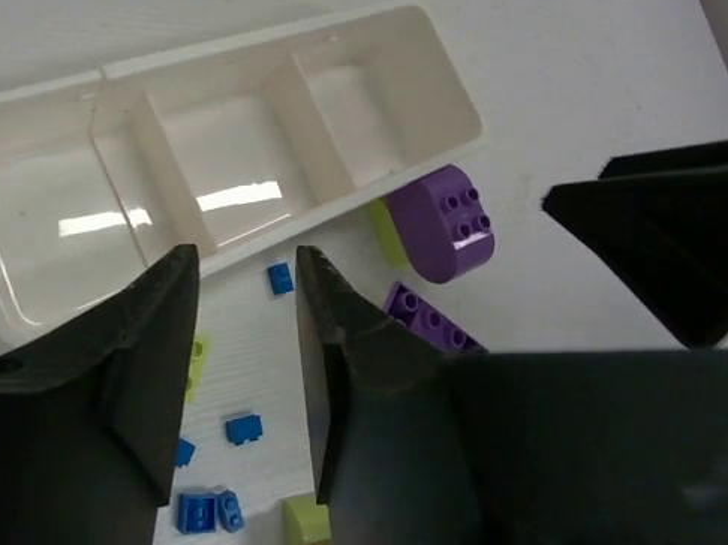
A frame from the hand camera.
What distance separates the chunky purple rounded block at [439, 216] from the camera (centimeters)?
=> Maybe 31.2cm.
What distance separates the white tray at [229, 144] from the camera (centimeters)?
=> Maybe 33.0cm.
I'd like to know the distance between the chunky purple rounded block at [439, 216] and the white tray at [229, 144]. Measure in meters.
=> 0.121m or so.
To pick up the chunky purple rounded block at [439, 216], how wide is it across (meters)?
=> About 0.048m.
